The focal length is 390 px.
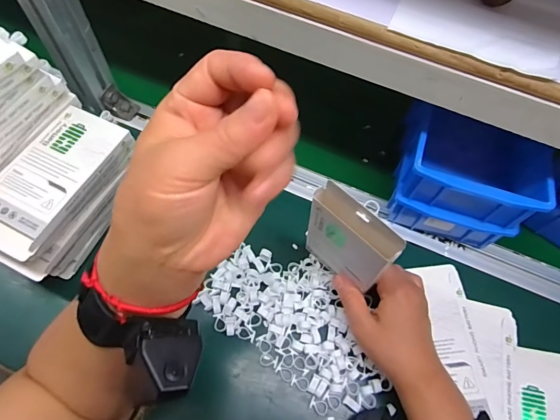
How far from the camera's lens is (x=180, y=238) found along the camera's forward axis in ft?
0.620

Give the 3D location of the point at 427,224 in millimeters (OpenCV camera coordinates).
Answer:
(172, 16, 454)

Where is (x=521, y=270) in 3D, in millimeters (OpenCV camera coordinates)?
(296, 74, 477)

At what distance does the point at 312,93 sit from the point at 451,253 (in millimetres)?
275

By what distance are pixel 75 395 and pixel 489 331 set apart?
1.282ft

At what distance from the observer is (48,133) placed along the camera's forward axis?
39.5 centimetres

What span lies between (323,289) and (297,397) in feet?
0.350

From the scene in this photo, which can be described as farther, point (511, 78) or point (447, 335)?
point (447, 335)

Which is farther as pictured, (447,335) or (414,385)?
(447,335)

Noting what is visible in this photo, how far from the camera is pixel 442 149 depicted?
17.98 inches

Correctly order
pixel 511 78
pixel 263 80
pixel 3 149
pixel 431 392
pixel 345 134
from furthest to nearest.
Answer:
pixel 345 134
pixel 3 149
pixel 431 392
pixel 511 78
pixel 263 80

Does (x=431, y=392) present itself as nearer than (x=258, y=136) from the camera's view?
No

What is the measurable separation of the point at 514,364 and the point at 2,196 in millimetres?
522

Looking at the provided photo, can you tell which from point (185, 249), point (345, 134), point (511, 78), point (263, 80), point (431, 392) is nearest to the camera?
point (263, 80)

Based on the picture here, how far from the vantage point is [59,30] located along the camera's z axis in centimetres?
41.0

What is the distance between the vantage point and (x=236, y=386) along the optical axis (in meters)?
0.395

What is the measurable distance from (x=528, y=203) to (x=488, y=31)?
0.527 ft

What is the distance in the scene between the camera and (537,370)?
393 mm

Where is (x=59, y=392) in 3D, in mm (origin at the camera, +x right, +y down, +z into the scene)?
(-159, 132, 293)

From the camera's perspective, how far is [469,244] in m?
0.469

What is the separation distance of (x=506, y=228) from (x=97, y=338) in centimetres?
39.3

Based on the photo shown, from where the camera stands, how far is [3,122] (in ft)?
1.182

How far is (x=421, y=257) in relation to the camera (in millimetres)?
482
